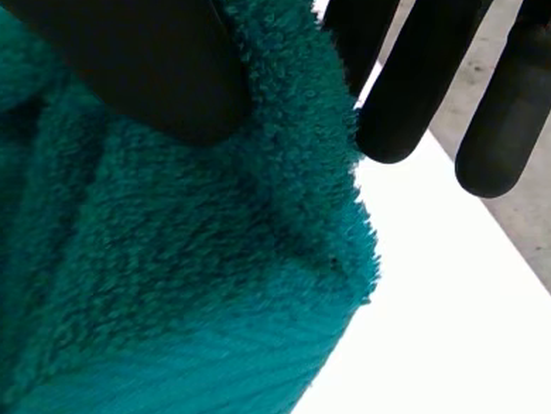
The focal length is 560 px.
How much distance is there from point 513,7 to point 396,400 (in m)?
0.40

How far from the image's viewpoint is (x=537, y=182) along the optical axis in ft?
1.79

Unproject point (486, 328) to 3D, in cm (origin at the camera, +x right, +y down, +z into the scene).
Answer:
(16.4, 9.4, 42.6)

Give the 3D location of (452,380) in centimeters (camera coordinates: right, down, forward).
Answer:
(11.3, 11.0, 35.2)

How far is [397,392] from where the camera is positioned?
0.31m

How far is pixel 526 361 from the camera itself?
1.457 feet

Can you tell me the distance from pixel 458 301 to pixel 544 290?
20.4cm

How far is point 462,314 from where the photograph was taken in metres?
0.41

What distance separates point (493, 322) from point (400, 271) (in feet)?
0.39

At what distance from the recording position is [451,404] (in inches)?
13.19

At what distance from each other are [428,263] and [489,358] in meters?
0.08

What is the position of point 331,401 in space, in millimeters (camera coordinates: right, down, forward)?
(27, 92, 267)

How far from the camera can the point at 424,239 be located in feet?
1.43

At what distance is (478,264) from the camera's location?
482 millimetres

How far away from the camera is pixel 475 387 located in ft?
1.20

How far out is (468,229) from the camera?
20.17 inches
